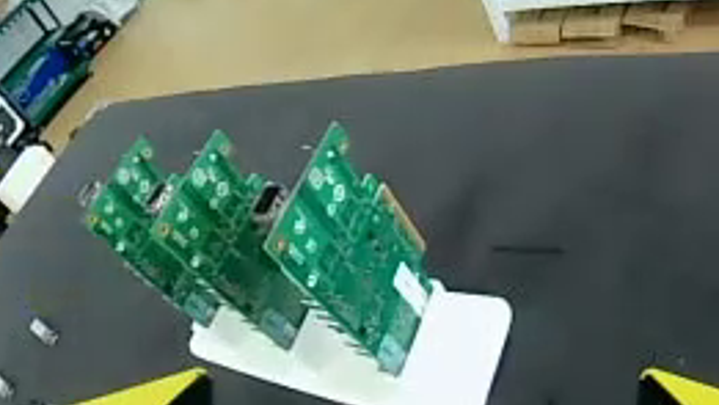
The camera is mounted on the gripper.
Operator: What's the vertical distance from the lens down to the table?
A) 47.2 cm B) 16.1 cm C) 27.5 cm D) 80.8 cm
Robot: C
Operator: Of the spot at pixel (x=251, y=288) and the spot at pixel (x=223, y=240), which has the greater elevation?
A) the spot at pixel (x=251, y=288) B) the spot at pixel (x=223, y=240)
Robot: B
